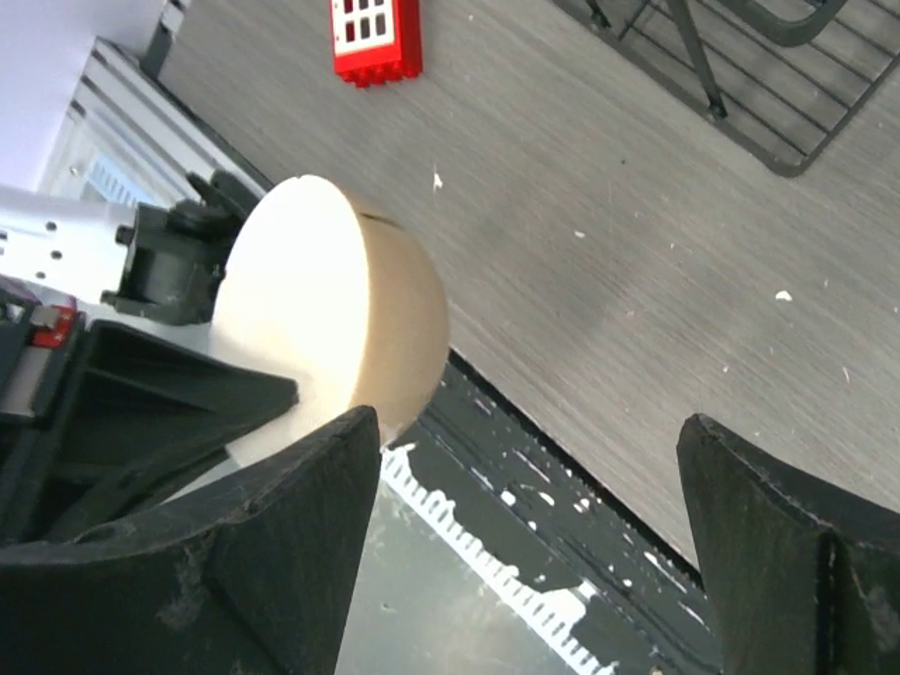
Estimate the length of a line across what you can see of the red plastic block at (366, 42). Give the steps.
Physical span ≈ 7.0 cm
Edge pixels: (332, 44), (420, 41)
Span in the image = √((420 − 332)² + (44 − 41)²) = 88 px
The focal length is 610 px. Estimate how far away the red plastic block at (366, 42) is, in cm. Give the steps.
Distance from the camera = focal length × physical span ÷ span in the image = 610 × 7.0 ÷ 88 = 48.5 cm
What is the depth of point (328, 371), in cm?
27.3
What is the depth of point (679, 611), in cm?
45.5
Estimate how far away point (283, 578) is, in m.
0.091
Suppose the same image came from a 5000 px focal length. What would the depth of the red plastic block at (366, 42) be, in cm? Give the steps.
Distance from the camera = focal length × physical span ÷ span in the image = 5000 × 7.0 ÷ 88 = 397.7 cm
